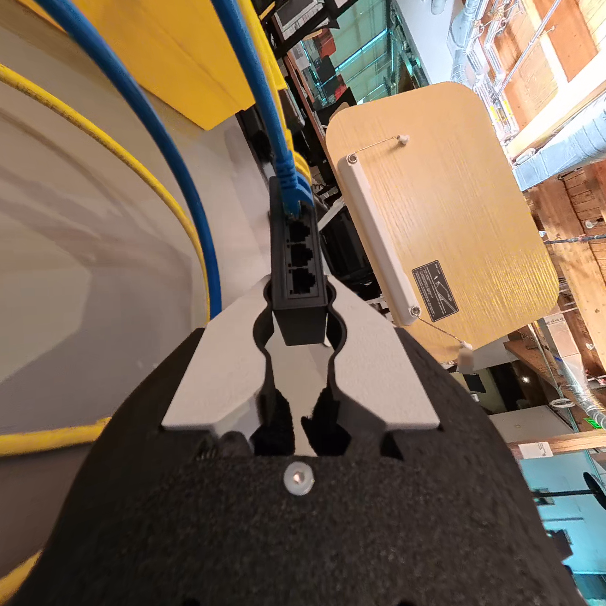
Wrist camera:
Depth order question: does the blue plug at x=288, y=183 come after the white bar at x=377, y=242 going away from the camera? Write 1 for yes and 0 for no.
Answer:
0
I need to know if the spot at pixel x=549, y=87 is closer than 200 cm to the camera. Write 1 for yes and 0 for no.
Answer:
0
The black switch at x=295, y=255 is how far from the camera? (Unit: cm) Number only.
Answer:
12.5
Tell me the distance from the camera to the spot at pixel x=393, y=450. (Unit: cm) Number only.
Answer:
6.2
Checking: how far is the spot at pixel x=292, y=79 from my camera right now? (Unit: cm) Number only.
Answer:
209.4
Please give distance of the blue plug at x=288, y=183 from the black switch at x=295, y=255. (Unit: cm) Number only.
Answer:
3.2
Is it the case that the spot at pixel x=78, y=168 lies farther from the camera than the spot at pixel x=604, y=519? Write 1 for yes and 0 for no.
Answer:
0
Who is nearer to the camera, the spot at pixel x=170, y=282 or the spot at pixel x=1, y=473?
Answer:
spot at pixel x=1, y=473
